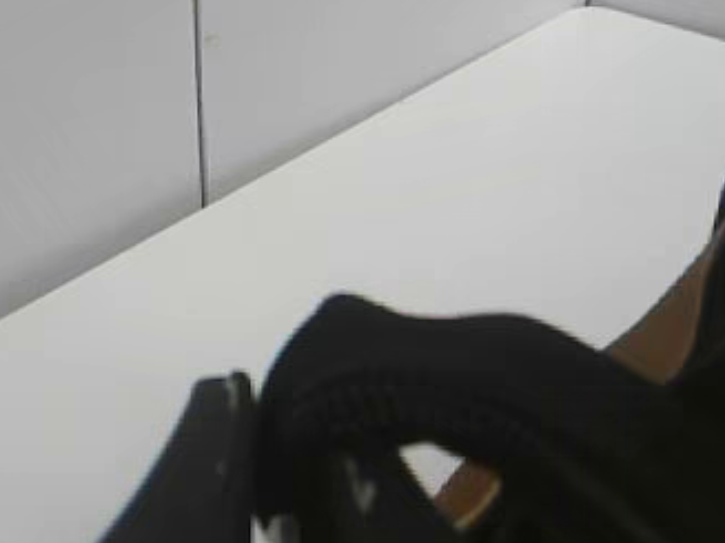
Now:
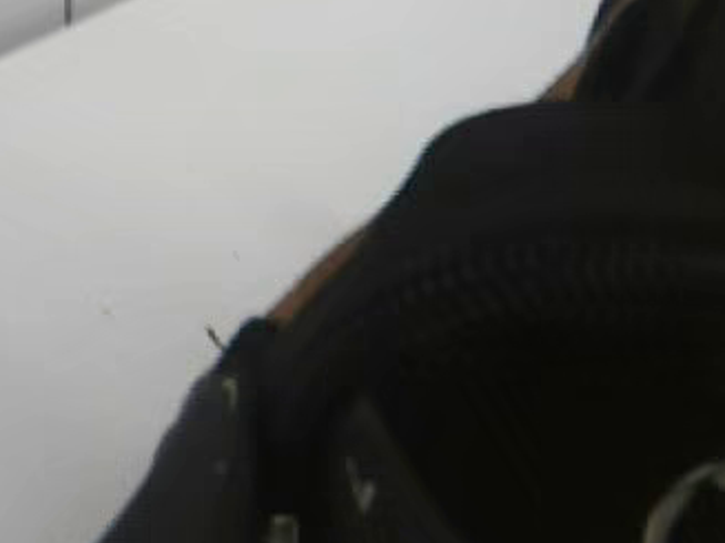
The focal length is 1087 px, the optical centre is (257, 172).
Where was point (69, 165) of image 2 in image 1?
[209, 340]
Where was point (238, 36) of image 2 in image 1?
[364, 206]
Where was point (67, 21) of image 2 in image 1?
[203, 202]
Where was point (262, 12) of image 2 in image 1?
[386, 181]
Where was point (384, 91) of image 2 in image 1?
[512, 256]
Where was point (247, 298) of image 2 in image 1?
hidden
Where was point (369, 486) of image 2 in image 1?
on the gripper
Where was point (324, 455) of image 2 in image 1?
on the gripper
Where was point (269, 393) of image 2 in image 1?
on the gripper
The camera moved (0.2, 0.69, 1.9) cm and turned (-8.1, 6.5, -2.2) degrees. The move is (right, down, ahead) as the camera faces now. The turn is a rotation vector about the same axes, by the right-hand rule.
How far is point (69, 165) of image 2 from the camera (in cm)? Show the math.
Match in image 1: (209, 340)
Lens distortion: small
Corrected for the turn = (209, 340) rotated by (8.1, -6.5, 2.2) degrees = (82, 182)
Disparity in y = 182 − 165 = 17 px
Pixels from centre = 182 − 172 = 10 px
Depth = (focal length × move down − pixels from centre × move ahead) ÷ disparity = (1087 × 0.69 − 10 × 1.9) ÷ 17 = (750.03 − 19) ÷ 17 = 731.03 ÷ 17 = 43.0 cm
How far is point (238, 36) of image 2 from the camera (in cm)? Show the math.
Match in image 1: (364, 206)
Lens distortion: small
Corrected for the turn = (364, 206) rotated by (8.1, -6.5, 2.2) degrees = (242, 54)
Disparity in y = 54 − 36 = 18 px
Pixels from centre = 54 − 172 = -118 px
Depth = (focal length × move down − pixels from centre × move ahead) ÷ disparity = (1087 × 0.69 − (-118) × 1.9) ÷ 18 = (750.03 − (-224.2)) ÷ 18 = 974.23 ÷ 18 = 54.1 cm
